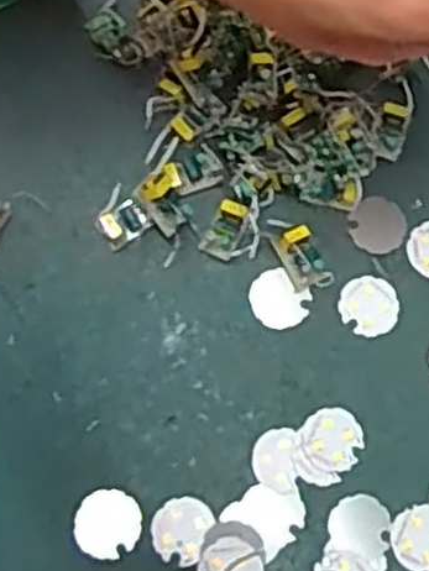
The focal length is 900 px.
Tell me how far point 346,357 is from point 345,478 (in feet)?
0.157

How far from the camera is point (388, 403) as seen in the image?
371 mm

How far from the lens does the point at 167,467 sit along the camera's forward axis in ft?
1.193

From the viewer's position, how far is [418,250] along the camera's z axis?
38.5cm

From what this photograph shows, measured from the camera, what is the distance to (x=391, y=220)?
0.387 meters

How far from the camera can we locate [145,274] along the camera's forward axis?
0.377 metres

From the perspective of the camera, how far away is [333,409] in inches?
14.53

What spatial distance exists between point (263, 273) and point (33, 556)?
14.2 centimetres

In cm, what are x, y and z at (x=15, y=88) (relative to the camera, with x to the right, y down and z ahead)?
(-8.8, -8.7, 39.2)

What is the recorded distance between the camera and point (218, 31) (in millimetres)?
377

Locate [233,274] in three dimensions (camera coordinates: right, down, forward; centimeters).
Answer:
(0.8, -0.5, 37.9)

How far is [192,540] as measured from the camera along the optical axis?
358mm

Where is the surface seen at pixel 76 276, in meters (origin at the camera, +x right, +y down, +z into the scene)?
(-0.057, -0.004, 0.377)

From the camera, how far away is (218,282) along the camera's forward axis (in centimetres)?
37.8

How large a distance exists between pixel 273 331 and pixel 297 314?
0.012 meters

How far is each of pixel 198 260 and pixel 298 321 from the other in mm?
49
